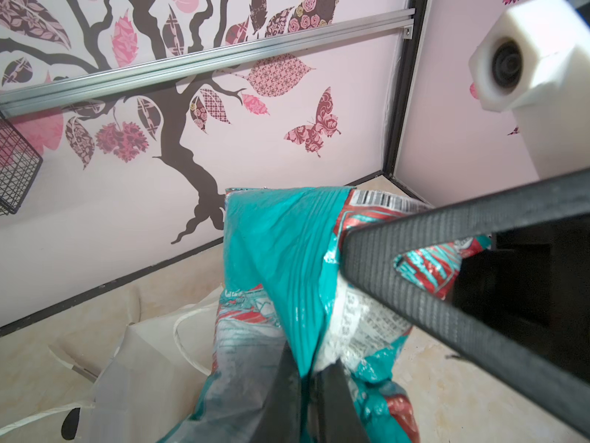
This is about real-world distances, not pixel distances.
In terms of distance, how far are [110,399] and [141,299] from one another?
0.395 metres

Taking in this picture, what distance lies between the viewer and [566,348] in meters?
0.064

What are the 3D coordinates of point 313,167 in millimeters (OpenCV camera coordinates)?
(60, -163, 774)

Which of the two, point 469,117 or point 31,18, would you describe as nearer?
point 31,18

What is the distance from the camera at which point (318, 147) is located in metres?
0.742

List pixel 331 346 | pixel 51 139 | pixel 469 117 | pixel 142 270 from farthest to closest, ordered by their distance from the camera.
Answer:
1. pixel 142 270
2. pixel 469 117
3. pixel 51 139
4. pixel 331 346

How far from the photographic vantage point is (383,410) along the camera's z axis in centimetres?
8.4

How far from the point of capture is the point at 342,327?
8.3cm

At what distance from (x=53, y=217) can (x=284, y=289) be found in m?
0.680

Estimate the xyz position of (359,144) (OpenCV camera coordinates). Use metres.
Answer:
(0.217, -0.242, 0.804)

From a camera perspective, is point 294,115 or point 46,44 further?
point 294,115

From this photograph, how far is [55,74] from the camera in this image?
41.7 cm

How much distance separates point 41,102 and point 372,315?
1.861 feet

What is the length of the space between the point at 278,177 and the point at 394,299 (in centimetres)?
69.0

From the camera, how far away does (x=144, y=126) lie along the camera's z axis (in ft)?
1.699

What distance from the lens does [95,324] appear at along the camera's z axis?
1.933ft

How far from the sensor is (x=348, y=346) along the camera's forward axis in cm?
8.6

